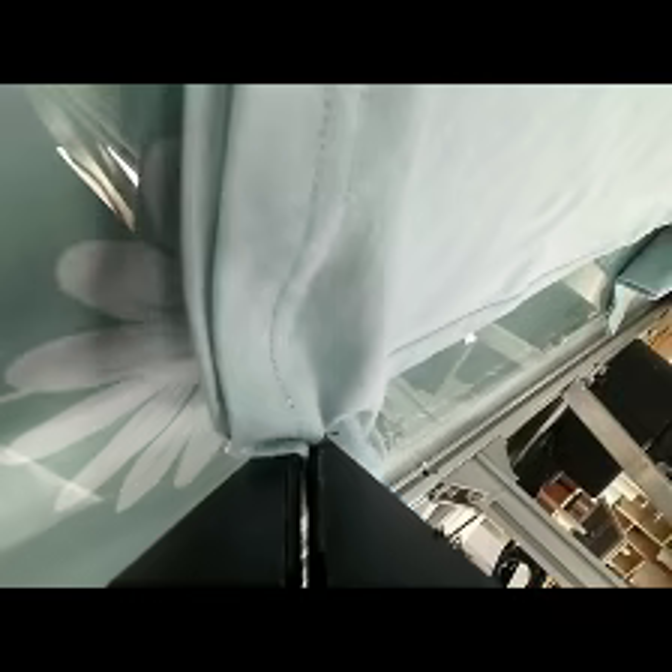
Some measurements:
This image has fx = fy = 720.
**For this image, determine the depth of the spot at [622, 388].**
approximately 62.6 centimeters

**What distance is there between the spot at [121, 253] and the spot at [622, 388]?**
approximately 59.1 centimeters

**Please tell me the depth of the spot at [628, 394] as seen from the camera.**
approximately 62.3 centimeters

**So how far away from us is the spot at [145, 196] in this picture?**
approximately 11.5 centimeters

